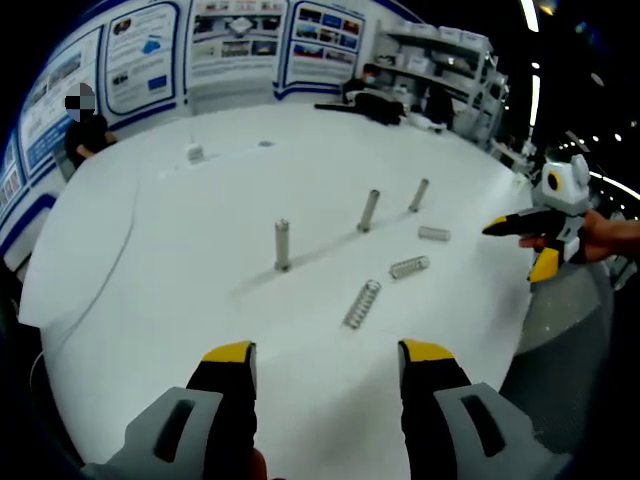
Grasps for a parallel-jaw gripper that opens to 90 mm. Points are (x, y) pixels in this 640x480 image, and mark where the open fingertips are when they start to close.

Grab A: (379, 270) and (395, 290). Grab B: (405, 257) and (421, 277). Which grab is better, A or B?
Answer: B

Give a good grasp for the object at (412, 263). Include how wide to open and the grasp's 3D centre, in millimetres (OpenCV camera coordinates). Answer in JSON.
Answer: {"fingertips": [[402, 256], [418, 279]], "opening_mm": 35, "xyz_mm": [102, 27, 234]}

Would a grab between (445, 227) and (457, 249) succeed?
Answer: No

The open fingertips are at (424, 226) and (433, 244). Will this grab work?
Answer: Yes

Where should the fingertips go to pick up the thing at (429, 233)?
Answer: [[429, 224], [442, 248]]

